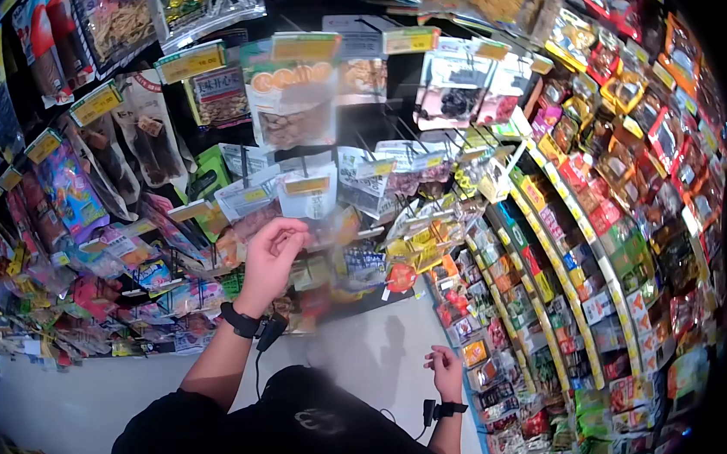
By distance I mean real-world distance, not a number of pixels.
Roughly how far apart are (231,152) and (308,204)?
0.813ft

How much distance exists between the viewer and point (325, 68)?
389 mm

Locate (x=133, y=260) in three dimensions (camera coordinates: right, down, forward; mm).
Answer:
(-651, 95, 539)

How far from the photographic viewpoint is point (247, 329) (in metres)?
0.357

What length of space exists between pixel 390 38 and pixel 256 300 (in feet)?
1.400

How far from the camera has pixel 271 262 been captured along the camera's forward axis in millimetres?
368

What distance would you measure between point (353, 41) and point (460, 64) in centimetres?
22.8

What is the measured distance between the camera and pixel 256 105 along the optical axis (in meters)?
0.388

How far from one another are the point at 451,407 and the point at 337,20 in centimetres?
86.9

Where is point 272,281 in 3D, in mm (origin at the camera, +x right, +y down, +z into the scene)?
(-132, 81, 369)

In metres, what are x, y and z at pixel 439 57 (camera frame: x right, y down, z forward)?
(0.153, -0.323, 0.418)

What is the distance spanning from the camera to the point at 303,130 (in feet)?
1.570

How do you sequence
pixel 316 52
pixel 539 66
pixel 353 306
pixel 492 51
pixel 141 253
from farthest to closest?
1. pixel 353 306
2. pixel 141 253
3. pixel 539 66
4. pixel 492 51
5. pixel 316 52

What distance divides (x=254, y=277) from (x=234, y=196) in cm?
17.7

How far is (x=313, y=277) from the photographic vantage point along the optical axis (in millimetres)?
1052

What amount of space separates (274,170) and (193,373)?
1.424 ft

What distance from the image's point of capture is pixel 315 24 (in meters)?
0.426

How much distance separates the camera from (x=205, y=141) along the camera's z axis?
537 millimetres

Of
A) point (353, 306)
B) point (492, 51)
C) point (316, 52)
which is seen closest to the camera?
point (316, 52)

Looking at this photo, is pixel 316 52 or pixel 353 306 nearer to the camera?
pixel 316 52

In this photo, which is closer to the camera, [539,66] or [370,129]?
[539,66]

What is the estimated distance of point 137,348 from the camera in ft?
3.678

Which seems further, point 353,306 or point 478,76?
point 353,306
